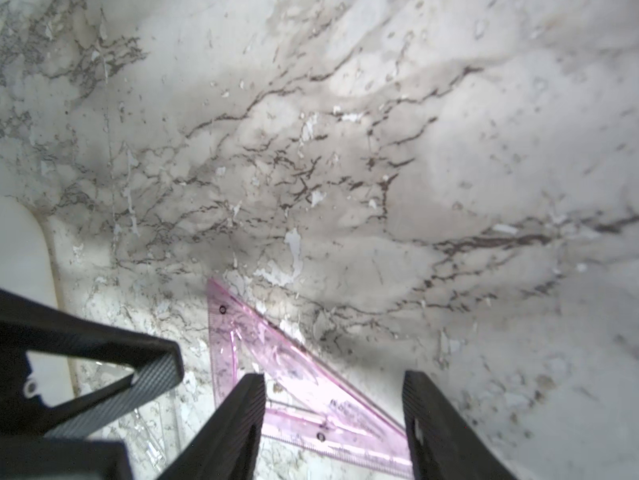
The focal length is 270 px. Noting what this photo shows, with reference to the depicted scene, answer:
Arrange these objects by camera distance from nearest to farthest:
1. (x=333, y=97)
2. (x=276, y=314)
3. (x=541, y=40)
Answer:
(x=541, y=40) < (x=333, y=97) < (x=276, y=314)

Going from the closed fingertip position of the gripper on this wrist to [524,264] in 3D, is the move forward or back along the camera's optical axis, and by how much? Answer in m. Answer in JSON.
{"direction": "back", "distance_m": 0.017}

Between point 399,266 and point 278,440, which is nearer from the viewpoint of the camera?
point 399,266

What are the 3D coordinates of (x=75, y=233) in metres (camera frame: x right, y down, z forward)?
(-0.160, -0.004, 0.181)

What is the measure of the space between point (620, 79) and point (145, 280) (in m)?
0.205

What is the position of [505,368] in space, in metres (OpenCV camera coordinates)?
(0.059, 0.038, 0.084)

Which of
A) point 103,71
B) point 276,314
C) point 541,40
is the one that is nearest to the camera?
point 541,40

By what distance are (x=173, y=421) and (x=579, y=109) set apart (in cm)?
21.9

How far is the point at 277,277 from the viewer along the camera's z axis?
0.117 m

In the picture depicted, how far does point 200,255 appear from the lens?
0.135m

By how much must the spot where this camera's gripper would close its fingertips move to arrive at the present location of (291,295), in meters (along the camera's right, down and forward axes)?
(-0.015, -0.028, 0.020)

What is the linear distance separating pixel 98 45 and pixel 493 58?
193mm

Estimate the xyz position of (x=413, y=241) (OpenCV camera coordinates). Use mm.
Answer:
(32, 0, 92)

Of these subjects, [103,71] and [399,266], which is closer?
[399,266]

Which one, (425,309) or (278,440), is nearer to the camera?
(425,309)

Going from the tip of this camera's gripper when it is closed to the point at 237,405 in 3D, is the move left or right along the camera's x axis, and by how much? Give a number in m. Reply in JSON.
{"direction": "left", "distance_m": 0.026}

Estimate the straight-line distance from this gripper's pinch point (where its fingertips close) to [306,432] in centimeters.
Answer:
3.9

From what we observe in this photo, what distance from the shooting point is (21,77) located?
187 millimetres

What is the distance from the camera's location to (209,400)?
0.145 m

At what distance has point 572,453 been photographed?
0.259ft

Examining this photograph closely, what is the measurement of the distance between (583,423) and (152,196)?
194mm

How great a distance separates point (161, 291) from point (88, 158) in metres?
0.090

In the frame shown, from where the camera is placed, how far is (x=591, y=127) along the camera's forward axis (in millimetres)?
69

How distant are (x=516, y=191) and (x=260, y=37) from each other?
0.106m

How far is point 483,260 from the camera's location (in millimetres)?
83

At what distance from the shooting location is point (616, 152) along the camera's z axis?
0.068 metres

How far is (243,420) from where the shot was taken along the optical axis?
77mm
